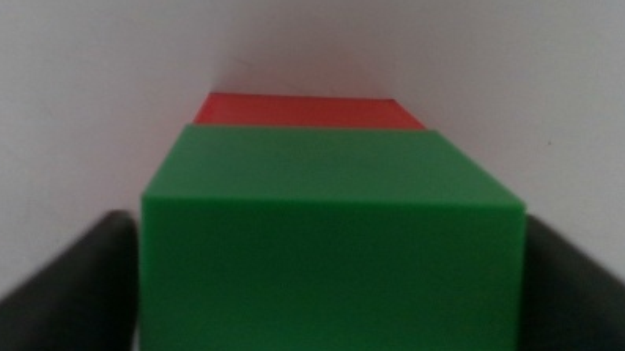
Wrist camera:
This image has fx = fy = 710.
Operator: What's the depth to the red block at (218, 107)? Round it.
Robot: Somewhere near 17 cm.
